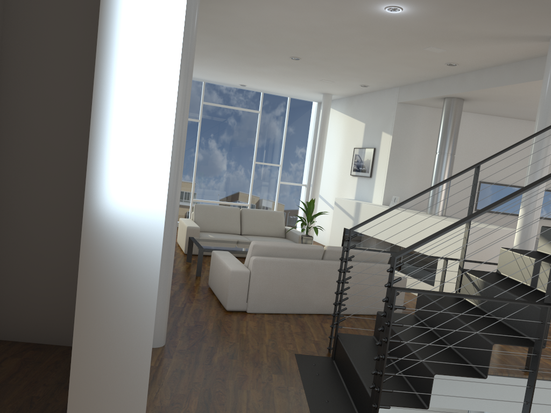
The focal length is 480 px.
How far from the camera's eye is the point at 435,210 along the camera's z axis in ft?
18.2

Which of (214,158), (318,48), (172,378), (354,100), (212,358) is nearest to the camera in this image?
(172,378)

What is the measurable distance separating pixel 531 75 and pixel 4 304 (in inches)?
177

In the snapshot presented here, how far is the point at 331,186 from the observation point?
7799 millimetres

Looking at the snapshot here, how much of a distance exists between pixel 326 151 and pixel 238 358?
5.69 m

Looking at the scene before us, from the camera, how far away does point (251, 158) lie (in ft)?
27.0

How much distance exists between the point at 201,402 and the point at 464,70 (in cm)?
430

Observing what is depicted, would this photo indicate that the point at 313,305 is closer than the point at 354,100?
Yes

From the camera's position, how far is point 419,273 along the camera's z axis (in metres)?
5.06

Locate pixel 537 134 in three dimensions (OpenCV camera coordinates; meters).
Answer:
(1.61, -0.52, 2.93)

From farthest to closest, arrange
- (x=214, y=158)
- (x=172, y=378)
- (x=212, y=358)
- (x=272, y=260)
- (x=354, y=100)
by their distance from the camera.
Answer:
(x=214, y=158)
(x=354, y=100)
(x=272, y=260)
(x=212, y=358)
(x=172, y=378)

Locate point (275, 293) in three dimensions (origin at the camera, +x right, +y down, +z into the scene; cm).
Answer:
(0, 59, 379)

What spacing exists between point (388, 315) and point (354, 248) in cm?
102

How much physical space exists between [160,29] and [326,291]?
3.34m

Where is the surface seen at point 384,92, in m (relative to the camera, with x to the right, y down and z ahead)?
(1.49, -1.73, 6.54)

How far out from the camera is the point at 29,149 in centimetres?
260

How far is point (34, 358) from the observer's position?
253cm

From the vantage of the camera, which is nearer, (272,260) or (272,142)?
(272,260)

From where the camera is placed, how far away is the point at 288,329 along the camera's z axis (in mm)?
3478

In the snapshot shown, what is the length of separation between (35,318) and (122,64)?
7.77ft

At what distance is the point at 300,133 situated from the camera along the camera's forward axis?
334 inches

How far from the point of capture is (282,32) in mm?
4416

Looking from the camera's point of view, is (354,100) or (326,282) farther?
(354,100)
